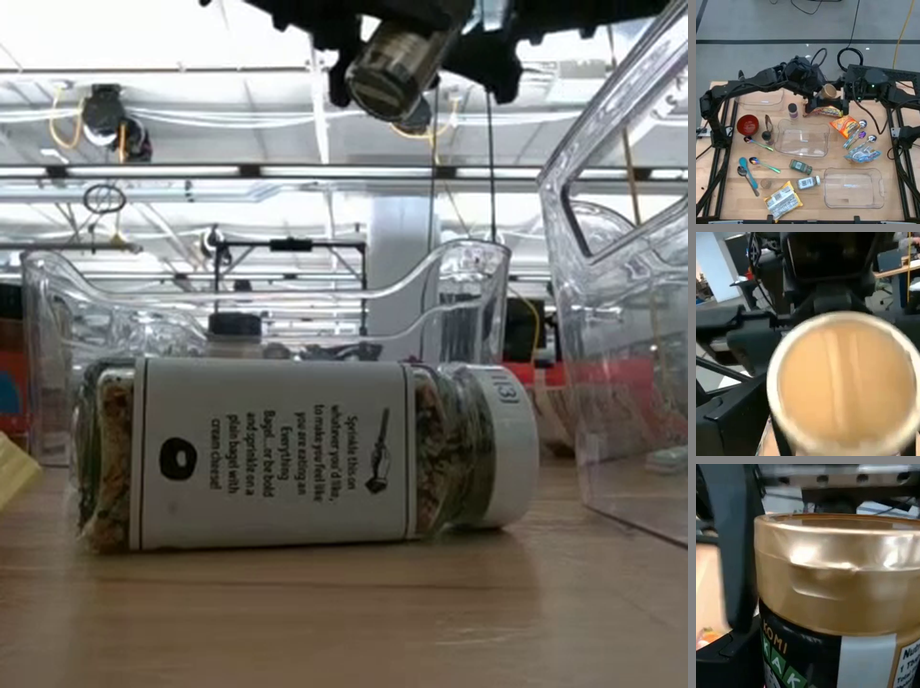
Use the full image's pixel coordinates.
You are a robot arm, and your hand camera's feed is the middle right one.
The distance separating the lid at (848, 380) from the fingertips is 26 mm.
